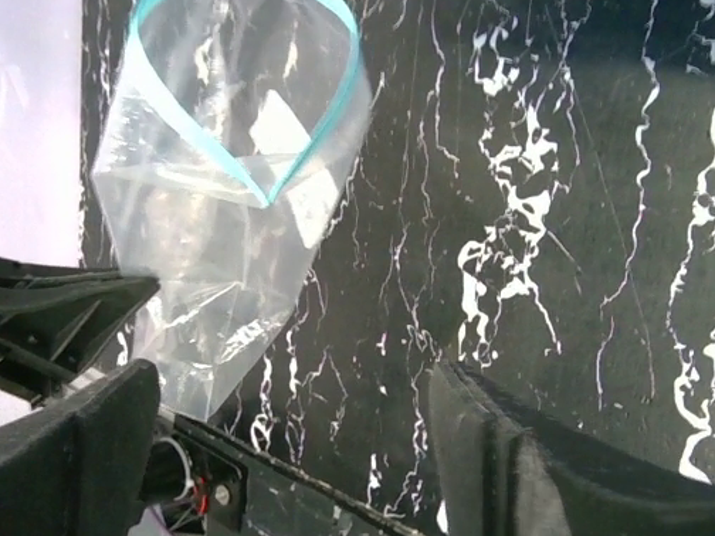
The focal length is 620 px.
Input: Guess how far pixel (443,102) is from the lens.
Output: 41.7 cm
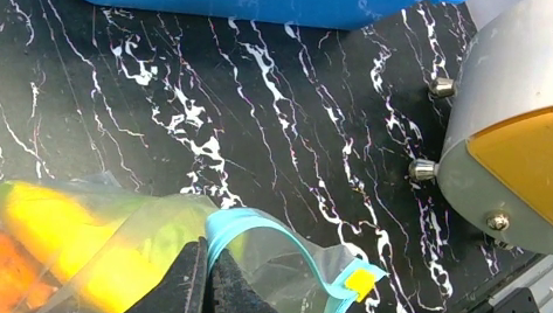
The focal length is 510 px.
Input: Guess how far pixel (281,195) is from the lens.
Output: 46.9 cm
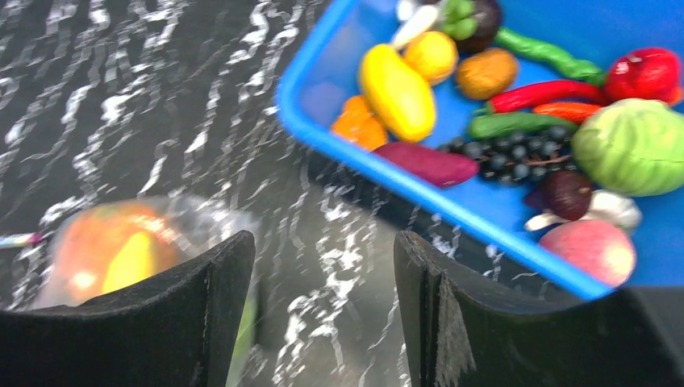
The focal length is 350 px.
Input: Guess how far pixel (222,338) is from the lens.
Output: 10.9 cm
